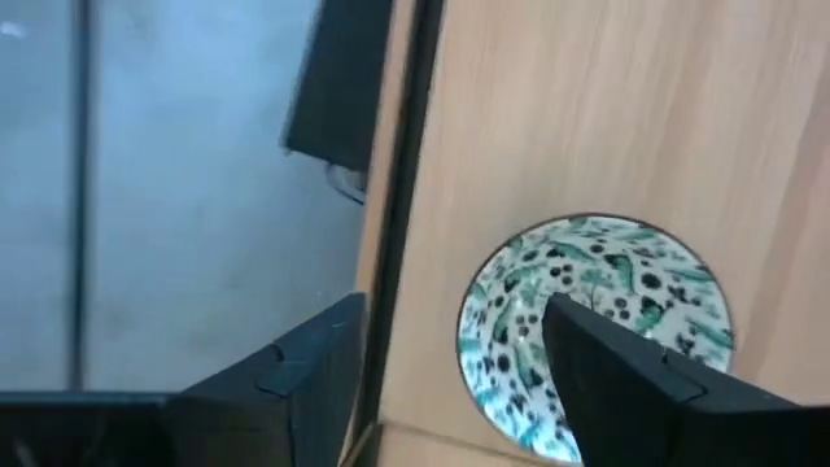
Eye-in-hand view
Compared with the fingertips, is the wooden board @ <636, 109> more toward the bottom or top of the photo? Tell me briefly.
The wooden board @ <636, 109> is nearer the top of the photo than the fingertips.
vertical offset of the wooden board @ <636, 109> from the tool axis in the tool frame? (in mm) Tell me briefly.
It's 43 millimeters up in the gripper's frame.
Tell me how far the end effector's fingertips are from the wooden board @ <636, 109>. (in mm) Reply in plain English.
Straight-line range from the fingertips to the wooden board @ <636, 109>: 197 millimeters.
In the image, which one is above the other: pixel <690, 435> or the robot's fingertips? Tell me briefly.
In the image, the robot's fingertips are above pixel <690, 435>.
